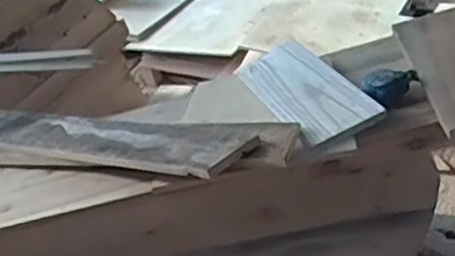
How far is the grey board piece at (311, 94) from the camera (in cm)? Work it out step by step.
Endpoints: (262, 54), (356, 134)
True span: about 20.6 cm
Span in pixels = sqrt((356 - 262)^2 + (134 - 54)^2) = 123 px
Focal length: about 660 px
Depth = focal length * true span / span in pixels = 660 * 20.6 / 123 = 110.5 cm
